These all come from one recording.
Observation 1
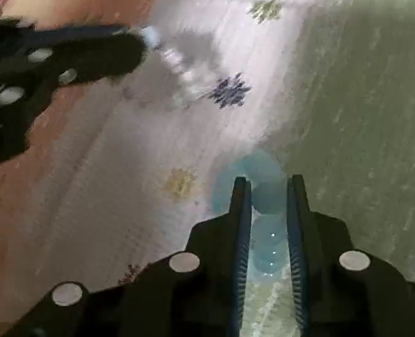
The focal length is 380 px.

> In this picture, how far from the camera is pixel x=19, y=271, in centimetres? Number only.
22.3
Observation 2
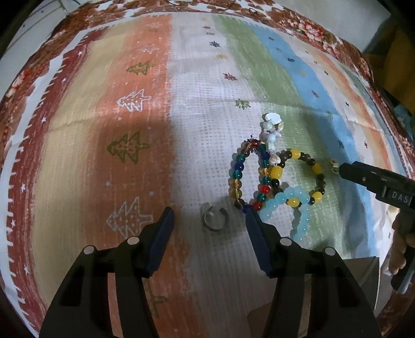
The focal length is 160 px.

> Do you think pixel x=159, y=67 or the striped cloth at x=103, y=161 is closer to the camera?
striped cloth at x=103, y=161
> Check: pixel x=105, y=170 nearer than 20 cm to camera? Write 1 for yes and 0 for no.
1
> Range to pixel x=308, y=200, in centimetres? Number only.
14.4
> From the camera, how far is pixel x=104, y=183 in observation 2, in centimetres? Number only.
12.4
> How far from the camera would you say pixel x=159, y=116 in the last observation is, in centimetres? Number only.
15.9
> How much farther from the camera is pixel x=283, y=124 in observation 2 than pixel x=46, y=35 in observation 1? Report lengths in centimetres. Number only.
5.6
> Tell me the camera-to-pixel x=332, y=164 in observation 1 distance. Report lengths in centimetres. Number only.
18.4
